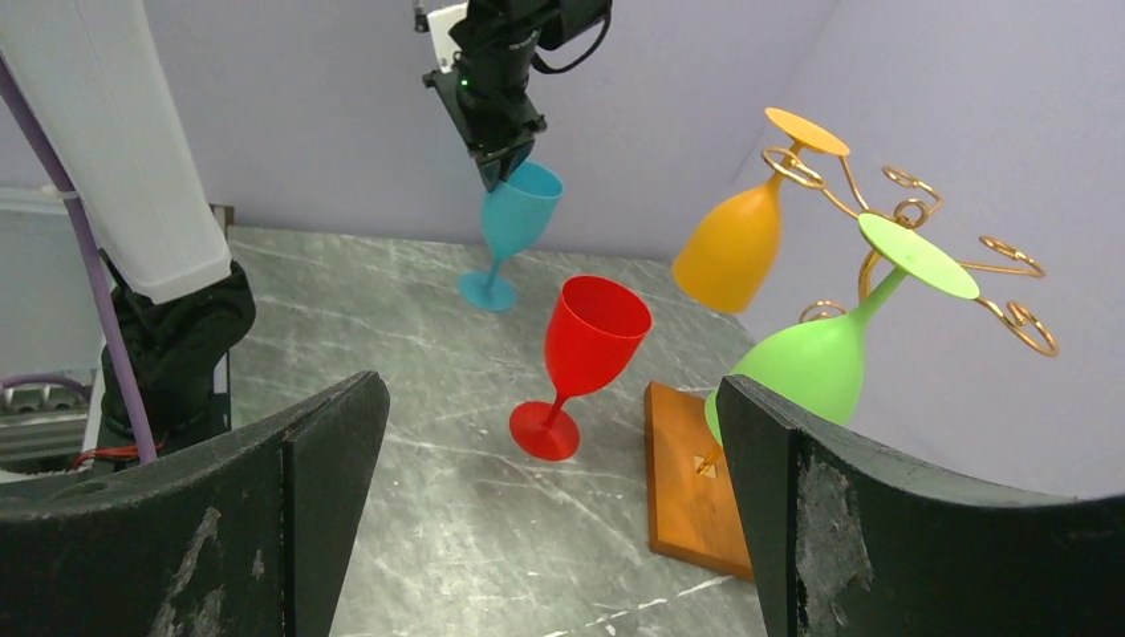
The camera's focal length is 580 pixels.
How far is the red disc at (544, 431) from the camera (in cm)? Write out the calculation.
Actual size ≈ 7.1 cm
Opposite edges: (511, 431), (579, 431)
Apparent size = 579 - 511 = 68 px
Depth = focal length × actual size / apparent size = 580 × 7.1 / 68 = 60.6 cm
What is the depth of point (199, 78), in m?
0.553
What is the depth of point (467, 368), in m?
0.609
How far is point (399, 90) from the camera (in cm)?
63.6
